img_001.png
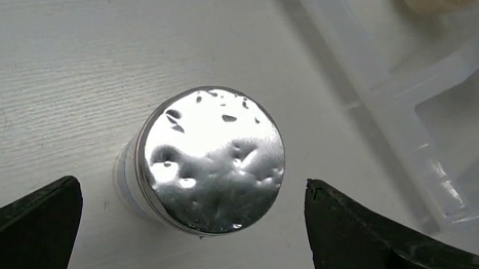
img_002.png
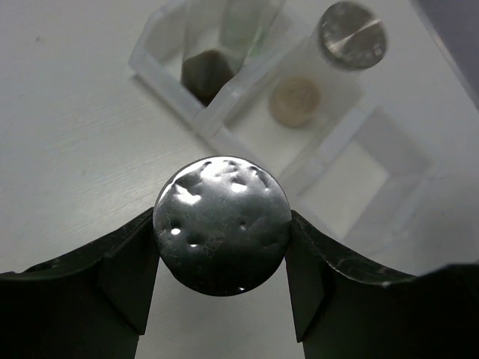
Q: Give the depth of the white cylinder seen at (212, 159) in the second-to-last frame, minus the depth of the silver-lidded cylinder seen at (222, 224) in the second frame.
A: 31 millimeters
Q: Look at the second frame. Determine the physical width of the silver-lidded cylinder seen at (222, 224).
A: 57 millimeters
